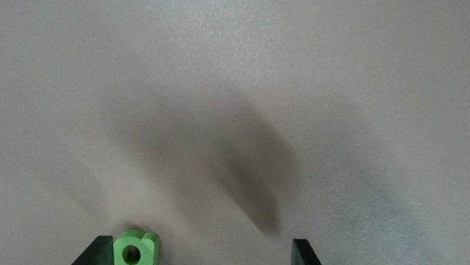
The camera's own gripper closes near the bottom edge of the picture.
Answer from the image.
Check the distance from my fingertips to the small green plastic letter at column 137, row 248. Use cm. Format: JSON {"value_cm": 4.1}
